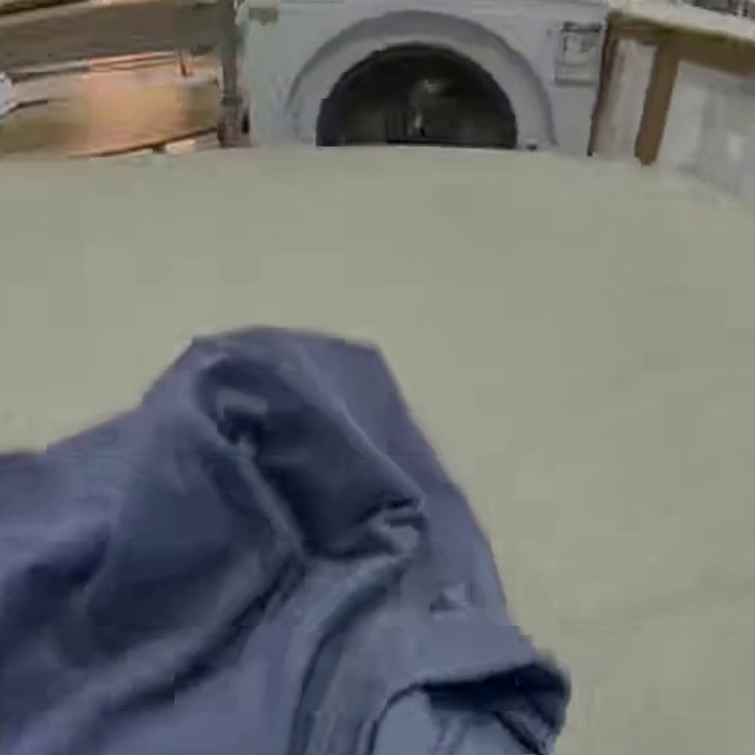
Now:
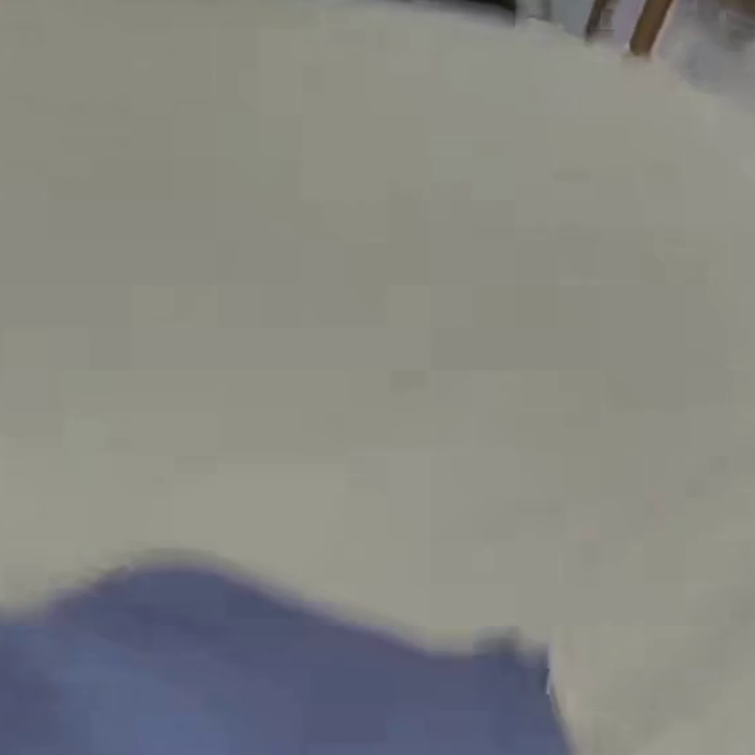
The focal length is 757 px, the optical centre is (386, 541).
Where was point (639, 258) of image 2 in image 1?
[663, 497]
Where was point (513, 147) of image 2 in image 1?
[506, 352]
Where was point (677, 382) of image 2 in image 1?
[712, 698]
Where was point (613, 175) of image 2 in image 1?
[627, 362]
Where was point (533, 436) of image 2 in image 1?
out of view
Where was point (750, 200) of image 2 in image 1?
out of view
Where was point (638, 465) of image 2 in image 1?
out of view
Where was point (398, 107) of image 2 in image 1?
[371, 320]
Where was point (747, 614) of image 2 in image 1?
out of view
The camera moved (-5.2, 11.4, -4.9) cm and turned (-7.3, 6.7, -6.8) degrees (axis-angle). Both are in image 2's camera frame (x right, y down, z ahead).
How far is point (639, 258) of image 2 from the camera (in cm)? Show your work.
In image 1: (663, 497)
Lens distortion: too large to triangulate
Estimated depth ≈ 41.3 cm
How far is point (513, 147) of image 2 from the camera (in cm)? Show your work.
In image 1: (506, 352)
Lens distortion: too large to triangulate
Estimated depth ≈ 48.3 cm
